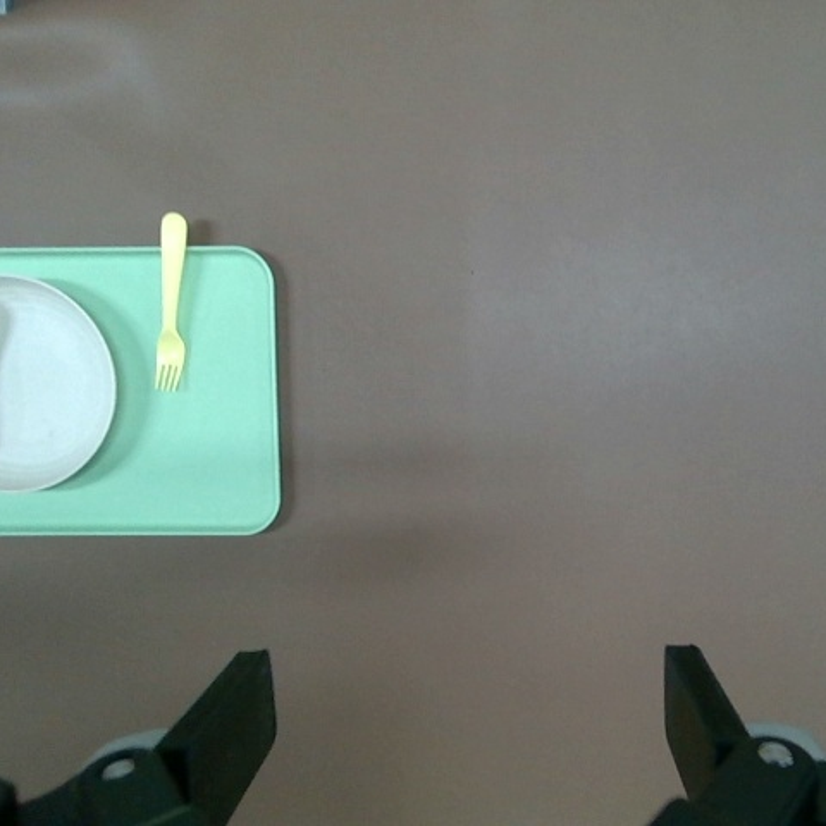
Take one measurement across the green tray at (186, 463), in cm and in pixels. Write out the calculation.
Actual span: about 26.6 cm
Edge pixels: (119, 248), (119, 534)
Span in pixels = 534 - 248 = 286 px
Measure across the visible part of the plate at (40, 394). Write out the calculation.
Actual span: about 19.1 cm
Edge pixels: (37, 281), (37, 489)
Span in pixels = 489 - 281 = 208 px
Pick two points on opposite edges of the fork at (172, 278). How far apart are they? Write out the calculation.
Actual span: about 16.0 cm
Edge pixels: (169, 391), (175, 214)
Span in pixels = sqrt((175 - 169)^2 + (391 - 214)^2) = 177 px
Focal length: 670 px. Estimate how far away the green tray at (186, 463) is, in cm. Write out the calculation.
Depth = focal length * actual span / span in pixels = 670 * 26.6 / 286 = 62.3 cm
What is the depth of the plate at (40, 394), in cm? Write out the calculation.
Depth = focal length * actual span / span in pixels = 670 * 19.1 / 208 = 61.5 cm
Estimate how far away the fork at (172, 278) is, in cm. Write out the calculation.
Depth = focal length * actual span / span in pixels = 670 * 16.0 / 177 = 60.6 cm
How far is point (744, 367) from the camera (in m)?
0.61
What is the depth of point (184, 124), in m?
0.60
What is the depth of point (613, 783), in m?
0.64
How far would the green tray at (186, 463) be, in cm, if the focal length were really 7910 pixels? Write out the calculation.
Depth = focal length * actual span / span in pixels = 7910 * 26.6 / 286 = 735.7 cm
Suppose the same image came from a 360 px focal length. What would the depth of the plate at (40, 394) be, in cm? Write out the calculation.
Depth = focal length * actual span / span in pixels = 360 * 19.1 / 208 = 33.1 cm
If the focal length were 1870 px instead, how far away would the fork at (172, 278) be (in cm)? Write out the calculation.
Depth = focal length * actual span / span in pixels = 1870 * 16.0 / 177 = 169.0 cm
